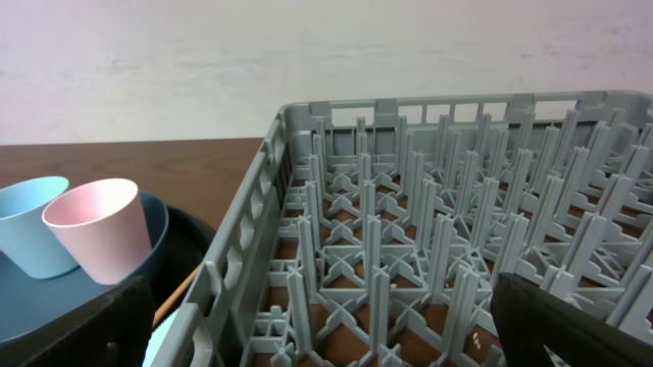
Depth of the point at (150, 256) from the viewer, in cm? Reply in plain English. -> The camera is separated from the point at (150, 256) by 28.4 centimetres.
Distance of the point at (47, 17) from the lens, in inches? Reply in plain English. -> From the viewpoint of this photo, the point at (47, 17) is 21.7 inches away.
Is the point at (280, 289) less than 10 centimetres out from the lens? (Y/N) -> N
